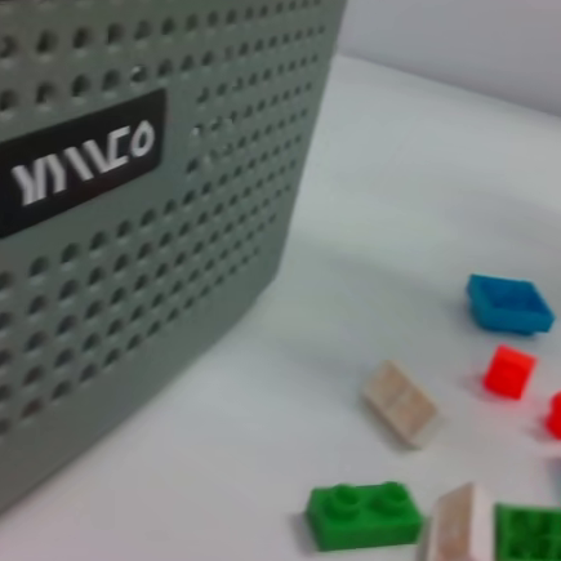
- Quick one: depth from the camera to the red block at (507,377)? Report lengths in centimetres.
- The camera is 31.3 centimeters from the red block at (507,377).
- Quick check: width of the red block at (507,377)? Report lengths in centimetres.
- 1.5 centimeters
